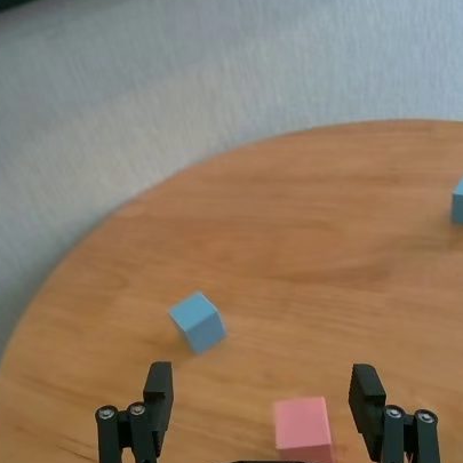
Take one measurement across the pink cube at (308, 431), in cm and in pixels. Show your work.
True span ≈ 3.1 cm
Endpoints: (274, 434), (330, 430)
Span in the image = √((330 − 274)² + (434 − 430)²) = 56 px
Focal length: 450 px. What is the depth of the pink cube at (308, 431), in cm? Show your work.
Depth = focal length × true span ÷ span in the image = 450 × 3.1 ÷ 56 = 24.9 cm
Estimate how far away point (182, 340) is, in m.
0.370
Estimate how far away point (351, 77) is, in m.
0.723
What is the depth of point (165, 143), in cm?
58.0
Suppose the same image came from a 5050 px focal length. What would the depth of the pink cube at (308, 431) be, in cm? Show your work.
Depth = focal length × true span ÷ span in the image = 5050 × 3.1 ÷ 56 = 279.6 cm
